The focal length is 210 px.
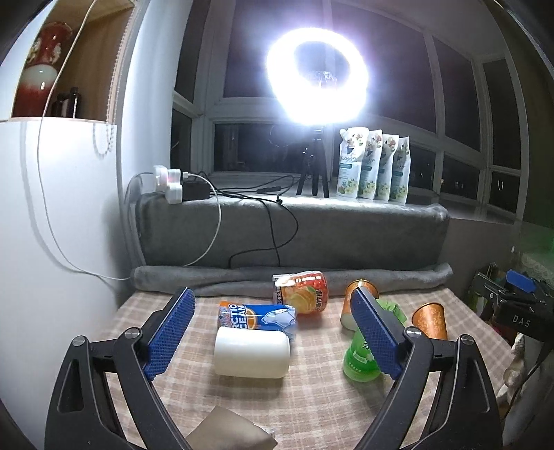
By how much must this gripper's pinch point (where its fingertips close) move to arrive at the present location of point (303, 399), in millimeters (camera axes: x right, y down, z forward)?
(41, 193, 87)

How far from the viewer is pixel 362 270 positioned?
1.540 feet

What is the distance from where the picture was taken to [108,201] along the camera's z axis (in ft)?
1.263

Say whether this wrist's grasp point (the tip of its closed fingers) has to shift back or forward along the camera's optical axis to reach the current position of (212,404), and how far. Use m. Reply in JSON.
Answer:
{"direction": "forward", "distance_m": 0.070}

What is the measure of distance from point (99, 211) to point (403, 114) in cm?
161.9

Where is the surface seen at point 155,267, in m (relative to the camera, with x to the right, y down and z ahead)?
(-0.269, 0.086, 0.432)

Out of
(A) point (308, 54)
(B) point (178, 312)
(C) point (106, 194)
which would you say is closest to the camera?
(B) point (178, 312)

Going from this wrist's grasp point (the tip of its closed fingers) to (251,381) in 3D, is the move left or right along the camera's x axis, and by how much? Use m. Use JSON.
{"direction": "left", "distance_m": 0.030}

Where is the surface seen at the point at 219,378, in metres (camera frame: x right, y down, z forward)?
(-0.078, 0.212, 0.246)

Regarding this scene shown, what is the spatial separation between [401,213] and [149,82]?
30.98 inches

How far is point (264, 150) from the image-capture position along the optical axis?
3.870 ft

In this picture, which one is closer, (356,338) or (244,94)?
(356,338)

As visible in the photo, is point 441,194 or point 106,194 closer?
point 106,194

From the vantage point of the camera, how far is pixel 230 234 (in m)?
0.456

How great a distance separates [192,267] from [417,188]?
1489 mm

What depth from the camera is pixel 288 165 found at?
1.216 meters

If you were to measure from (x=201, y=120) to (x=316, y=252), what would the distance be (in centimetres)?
98.6

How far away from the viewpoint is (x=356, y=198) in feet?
2.038

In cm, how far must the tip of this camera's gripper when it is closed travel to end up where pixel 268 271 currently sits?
33.9

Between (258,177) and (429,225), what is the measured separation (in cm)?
93.1

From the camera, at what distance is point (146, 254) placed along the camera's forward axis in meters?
0.463

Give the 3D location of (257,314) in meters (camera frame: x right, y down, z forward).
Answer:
(-0.024, 0.129, 0.312)

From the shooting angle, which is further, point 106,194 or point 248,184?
point 248,184

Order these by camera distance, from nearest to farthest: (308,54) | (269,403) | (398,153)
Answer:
(269,403), (308,54), (398,153)

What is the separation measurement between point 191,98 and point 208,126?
20.0 cm

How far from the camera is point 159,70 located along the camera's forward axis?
46.3cm

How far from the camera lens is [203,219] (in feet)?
1.455
